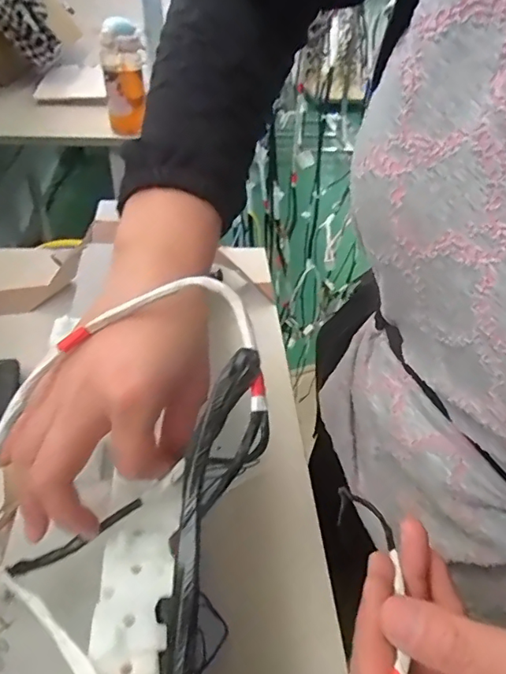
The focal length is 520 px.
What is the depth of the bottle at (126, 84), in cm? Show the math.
Edges: (121, 16), (124, 137)
True span: about 24.0 cm
Span in pixels = sqrt((124 - 121)^2 + (137 - 16)^2) = 121 px
Depth = focal length * true span / span in pixels = 520 * 24.0 / 121 = 103.1 cm
